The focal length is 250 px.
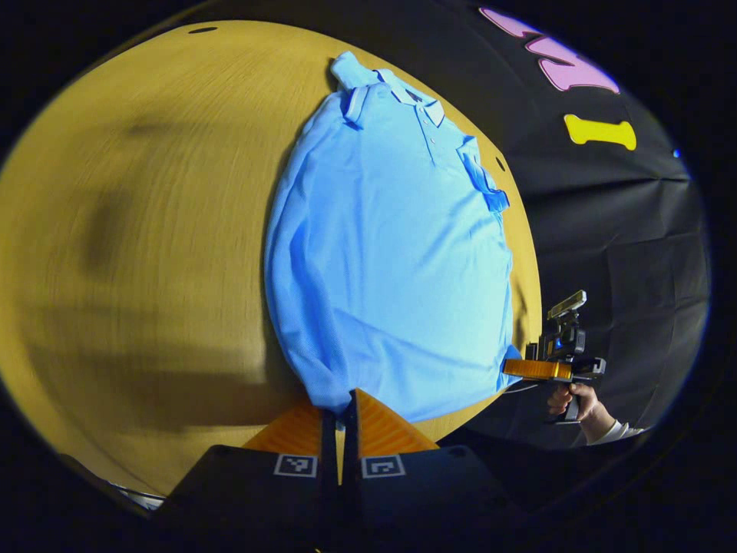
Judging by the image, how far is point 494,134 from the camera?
589 mm

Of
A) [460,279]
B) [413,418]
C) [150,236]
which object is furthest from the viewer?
[460,279]

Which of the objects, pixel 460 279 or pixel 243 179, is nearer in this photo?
pixel 243 179

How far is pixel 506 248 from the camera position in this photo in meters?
0.377

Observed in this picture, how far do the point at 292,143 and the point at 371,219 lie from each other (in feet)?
0.278

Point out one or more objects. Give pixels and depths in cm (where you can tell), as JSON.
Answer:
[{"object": "wooden table", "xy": [143, 253], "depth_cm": 7.7}, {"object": "black cloth wall", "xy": [619, 230]}, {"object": "light blue polo shirt", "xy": [389, 253], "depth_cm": 18.0}]

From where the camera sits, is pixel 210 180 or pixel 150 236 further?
pixel 210 180

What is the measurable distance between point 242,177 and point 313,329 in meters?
0.103

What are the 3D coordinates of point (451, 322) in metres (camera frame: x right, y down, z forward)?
(0.080, 0.049, 0.223)

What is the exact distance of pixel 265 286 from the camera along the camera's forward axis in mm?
118

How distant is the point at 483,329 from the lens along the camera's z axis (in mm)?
272

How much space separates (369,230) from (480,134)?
68.1 centimetres

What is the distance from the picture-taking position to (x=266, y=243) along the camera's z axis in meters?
0.120

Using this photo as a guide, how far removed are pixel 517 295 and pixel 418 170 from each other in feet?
1.140

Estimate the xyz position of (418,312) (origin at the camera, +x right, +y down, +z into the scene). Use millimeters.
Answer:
(39, 32, 191)

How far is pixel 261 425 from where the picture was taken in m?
0.100

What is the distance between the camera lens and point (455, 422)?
0.756 ft

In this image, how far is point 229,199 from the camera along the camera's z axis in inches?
4.35
